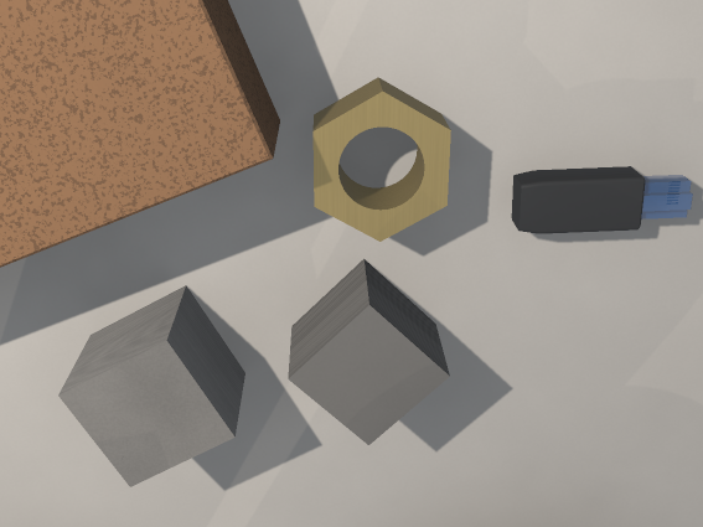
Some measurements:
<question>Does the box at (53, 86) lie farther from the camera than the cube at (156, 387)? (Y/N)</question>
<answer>N</answer>
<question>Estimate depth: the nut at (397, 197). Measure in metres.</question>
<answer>0.252 m</answer>
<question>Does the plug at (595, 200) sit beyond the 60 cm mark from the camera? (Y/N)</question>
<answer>N</answer>
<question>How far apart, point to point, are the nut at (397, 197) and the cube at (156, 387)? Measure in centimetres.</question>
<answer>9.0 cm</answer>
